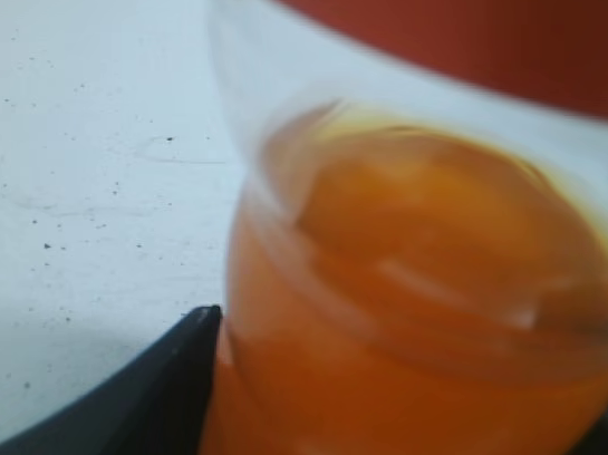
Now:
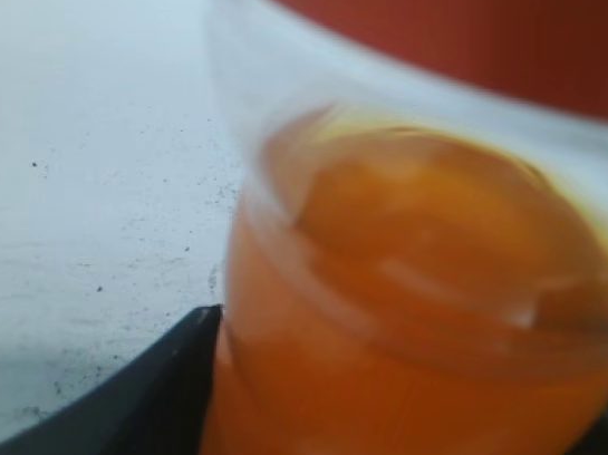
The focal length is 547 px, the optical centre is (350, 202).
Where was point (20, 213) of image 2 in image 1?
[232, 168]
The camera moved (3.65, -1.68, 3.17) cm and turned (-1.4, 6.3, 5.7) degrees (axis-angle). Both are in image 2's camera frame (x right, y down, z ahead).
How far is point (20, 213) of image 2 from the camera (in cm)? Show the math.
Match in image 1: (232, 168)
Lens distortion: small
With the camera's turn undone = (232, 168) rotated by (1.4, -6.3, -5.7) degrees = (164, 169)
Disparity in x = 164 - 20 = 144 px
Pixels from centre = 164 - 350 = -186 px
Depth = (focal length × move right - pixels from centre × move ahead) / disparity = (547 × 3.65 - (-186) × 3.17) / 144 = (1996.55 - (-589.62)) / 144 = 2586.17 / 144 = 18.0 cm
